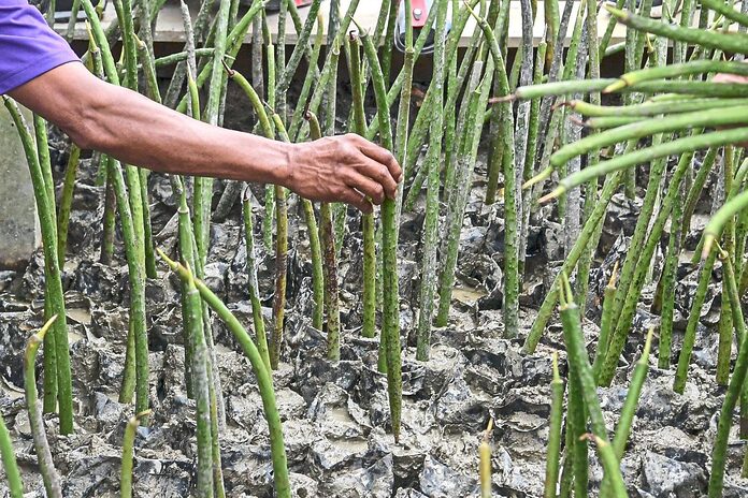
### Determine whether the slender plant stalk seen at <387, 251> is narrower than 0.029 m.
Yes.

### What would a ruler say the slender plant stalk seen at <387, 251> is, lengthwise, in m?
0.52

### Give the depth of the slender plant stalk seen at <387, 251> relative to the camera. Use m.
2.20

